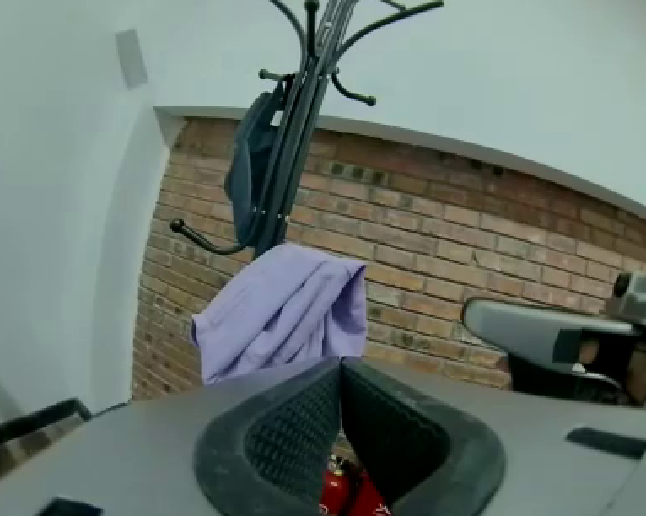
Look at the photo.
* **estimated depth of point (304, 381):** 8.7 centimetres
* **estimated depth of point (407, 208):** 73.4 centimetres
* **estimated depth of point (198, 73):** 74.2 centimetres
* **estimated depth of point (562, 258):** 62.0 centimetres
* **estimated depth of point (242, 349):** 28.8 centimetres
